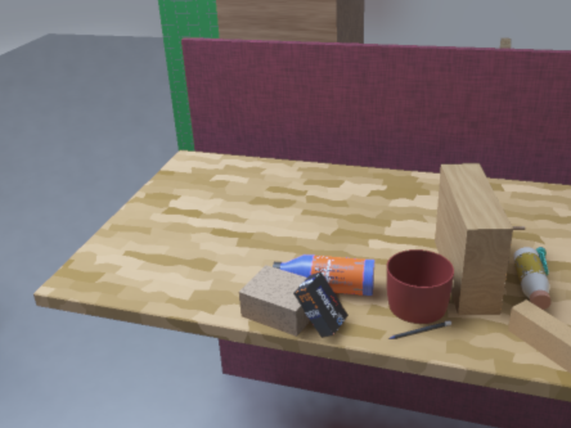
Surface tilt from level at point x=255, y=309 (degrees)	90 degrees
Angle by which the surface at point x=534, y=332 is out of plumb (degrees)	1 degree
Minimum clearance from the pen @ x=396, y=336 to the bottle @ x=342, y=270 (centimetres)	9 centimetres
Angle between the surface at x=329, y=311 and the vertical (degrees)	34 degrees
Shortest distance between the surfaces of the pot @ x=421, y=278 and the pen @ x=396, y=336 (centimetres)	1 centimetre
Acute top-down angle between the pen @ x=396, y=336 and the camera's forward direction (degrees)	74 degrees
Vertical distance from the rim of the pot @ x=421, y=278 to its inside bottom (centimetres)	7 centimetres
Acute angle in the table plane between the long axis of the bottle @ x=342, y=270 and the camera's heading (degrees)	77 degrees
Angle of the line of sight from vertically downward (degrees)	60 degrees
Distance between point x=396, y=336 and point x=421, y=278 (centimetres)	14 centimetres
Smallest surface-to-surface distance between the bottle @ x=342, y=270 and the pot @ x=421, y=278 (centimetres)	2 centimetres
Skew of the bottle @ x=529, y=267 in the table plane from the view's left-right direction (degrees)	83 degrees
